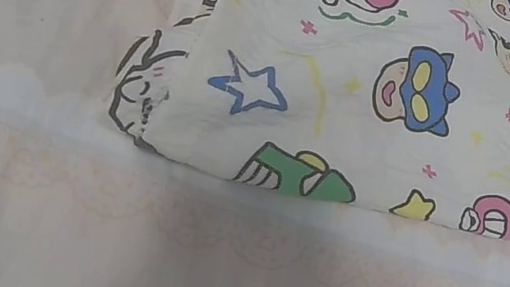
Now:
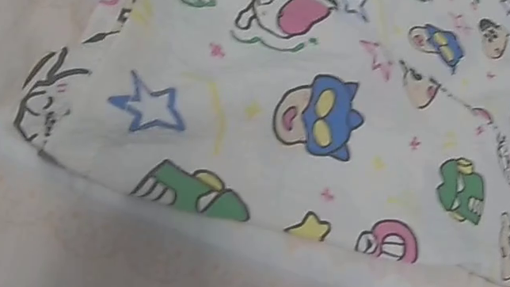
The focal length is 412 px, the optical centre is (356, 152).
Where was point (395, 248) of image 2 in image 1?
[497, 225]
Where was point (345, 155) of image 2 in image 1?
[444, 130]
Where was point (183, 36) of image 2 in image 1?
[274, 14]
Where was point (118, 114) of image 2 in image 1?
[219, 96]
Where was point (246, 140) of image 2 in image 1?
[347, 118]
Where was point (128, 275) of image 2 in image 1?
[234, 264]
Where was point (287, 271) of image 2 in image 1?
[392, 253]
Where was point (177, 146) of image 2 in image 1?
[279, 127]
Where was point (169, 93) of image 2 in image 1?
[269, 73]
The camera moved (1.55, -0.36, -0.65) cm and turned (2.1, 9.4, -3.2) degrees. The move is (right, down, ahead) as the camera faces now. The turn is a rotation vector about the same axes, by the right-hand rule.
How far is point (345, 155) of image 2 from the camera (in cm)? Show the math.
Match in image 1: (444, 130)
Lens distortion: small
With the camera's turn undone = (444, 130) rotated by (-2.1, -9.4, 3.2) degrees = (376, 148)
Disparity in x = 376 - 345 = 31 px
Pixels from centre = 376 - 356 = 20 px
Depth = (focal length * move right - pixels from centre * move ahead) / disparity = (412 * 1.55 - 20 * (-0.65)) / 31 = (638.6 - (-13)) / 31 = 651.6 / 31 = 21.0 cm
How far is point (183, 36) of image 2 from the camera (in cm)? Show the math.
Match in image 1: (274, 14)
Lens distortion: too large to triangulate
Depth ~ 15.2 cm
